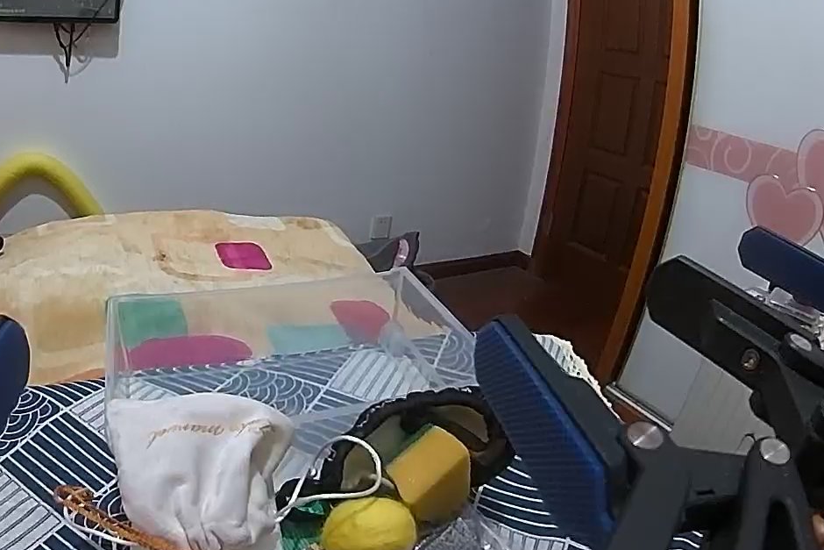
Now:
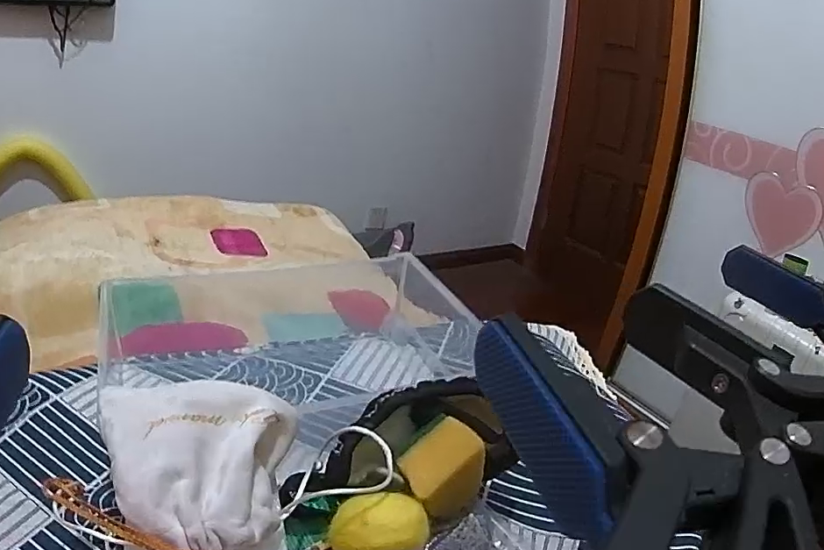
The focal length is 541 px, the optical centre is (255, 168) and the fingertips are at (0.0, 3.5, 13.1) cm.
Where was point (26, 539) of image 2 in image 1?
[38, 542]
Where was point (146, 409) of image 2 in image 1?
[150, 419]
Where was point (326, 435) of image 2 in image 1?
[321, 443]
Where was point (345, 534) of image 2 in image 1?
[337, 536]
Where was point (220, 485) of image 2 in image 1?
[218, 490]
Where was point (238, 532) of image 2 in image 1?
[235, 532]
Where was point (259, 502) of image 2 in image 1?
[255, 505]
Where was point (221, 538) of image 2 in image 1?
[219, 538]
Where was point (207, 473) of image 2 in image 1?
[206, 478]
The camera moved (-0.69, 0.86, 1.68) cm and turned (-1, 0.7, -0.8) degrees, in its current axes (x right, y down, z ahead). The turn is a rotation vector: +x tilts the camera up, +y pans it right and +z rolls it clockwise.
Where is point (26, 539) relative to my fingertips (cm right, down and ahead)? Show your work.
In image 1: (38, 542)
Lens distortion: too large to triangulate
Depth ≈ 23.7 cm
Right of the camera ≈ -13.2 cm
Down from the camera ≈ 21.4 cm
Offset = (right, down, depth) - fingertips = (-13.2, 21.4, 23.7) - (0.0, 3.5, 13.1) = (-13.2, 17.9, 10.6) cm
If I closed now, would that point be between the fingertips? no
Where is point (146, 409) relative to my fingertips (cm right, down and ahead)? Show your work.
In image 1: (150, 419)
Lens distortion: too large to triangulate
Depth ≈ 23.6 cm
Right of the camera ≈ -5.2 cm
Down from the camera ≈ 11.5 cm
Offset = (right, down, depth) - fingertips = (-5.2, 11.5, 23.6) - (0.0, 3.5, 13.1) = (-5.2, 8.0, 10.5) cm
If I closed now, would that point be between the fingertips? no
